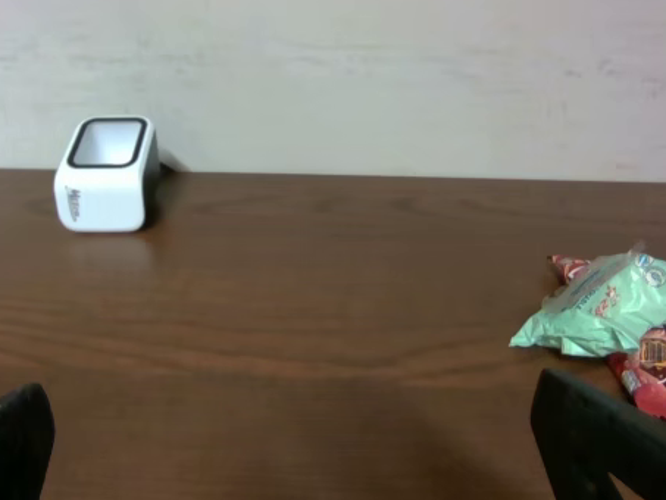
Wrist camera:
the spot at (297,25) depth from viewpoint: 513 millimetres
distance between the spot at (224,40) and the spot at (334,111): 147 millimetres
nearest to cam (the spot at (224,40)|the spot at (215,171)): the spot at (224,40)
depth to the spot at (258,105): 556 millimetres
